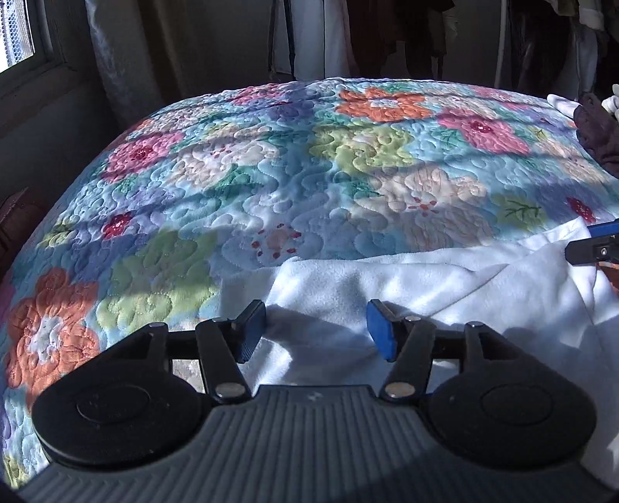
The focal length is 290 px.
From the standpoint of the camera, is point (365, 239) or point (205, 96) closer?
point (365, 239)

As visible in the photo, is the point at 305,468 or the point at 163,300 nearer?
the point at 305,468

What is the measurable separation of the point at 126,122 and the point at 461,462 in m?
1.03

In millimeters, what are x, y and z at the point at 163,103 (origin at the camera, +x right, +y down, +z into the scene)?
(-486, -438, 773)

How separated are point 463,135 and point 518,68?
82.5cm

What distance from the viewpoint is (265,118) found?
435mm

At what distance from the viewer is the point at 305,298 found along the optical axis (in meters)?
0.15

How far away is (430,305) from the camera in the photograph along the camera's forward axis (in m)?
0.14

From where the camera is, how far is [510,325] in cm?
12.5

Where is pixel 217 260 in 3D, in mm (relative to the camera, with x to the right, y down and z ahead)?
(-82, 18, 240)

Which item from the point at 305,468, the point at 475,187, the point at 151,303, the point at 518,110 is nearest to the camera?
the point at 305,468

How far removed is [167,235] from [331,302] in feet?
0.66

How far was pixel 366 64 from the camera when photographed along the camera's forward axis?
80.0cm

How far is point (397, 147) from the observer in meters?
0.36

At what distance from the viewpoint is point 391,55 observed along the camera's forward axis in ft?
2.59

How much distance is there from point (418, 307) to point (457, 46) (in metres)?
1.08

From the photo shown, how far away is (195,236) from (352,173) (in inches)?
7.23

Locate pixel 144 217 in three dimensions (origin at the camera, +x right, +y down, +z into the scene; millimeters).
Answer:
(-195, -25, 295)

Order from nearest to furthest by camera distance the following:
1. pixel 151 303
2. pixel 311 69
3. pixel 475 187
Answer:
pixel 151 303 < pixel 475 187 < pixel 311 69

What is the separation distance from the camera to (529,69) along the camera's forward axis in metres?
0.69

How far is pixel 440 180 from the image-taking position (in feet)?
0.99

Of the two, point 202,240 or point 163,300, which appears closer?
point 163,300

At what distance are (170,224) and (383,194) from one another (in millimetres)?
227
